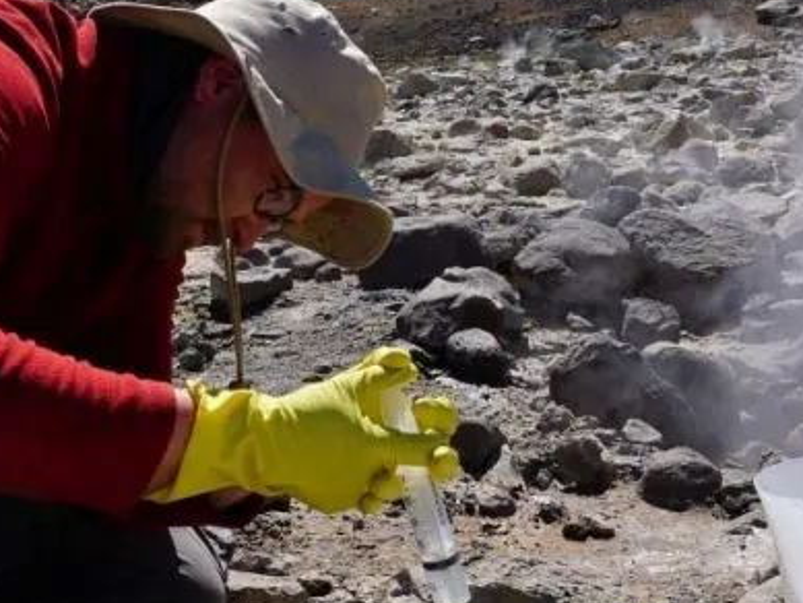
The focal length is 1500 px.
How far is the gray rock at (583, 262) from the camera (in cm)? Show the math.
Edge pixels: (510, 269), (640, 269)
True span ≈ 36.8 cm
Span in pixels = 640 - 510 = 130 px
Depth = focal length × true span / span in pixels = 1500 × 36.8 / 130 = 424.6 cm
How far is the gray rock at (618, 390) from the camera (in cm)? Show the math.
Edge pixels: (547, 382), (708, 441)
True span ≈ 39.6 cm
Span in pixels = √((708 - 547)² + (441 - 382)²) = 171 px
Depth = focal length × true span / span in pixels = 1500 × 39.6 / 171 = 347.4 cm
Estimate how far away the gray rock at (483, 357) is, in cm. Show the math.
Edge pixels: (444, 357), (514, 357)
True span ≈ 17.0 cm
Span in pixels = 514 - 444 = 70 px
Depth = focal length × true span / span in pixels = 1500 × 17.0 / 70 = 364.3 cm
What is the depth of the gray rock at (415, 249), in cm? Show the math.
Edge pixels: (357, 275), (481, 231)
True span ≈ 38.6 cm
Span in pixels = √((481 - 357)² + (275 - 231)²) = 132 px
Depth = focal length × true span / span in pixels = 1500 × 38.6 / 132 = 438.6 cm
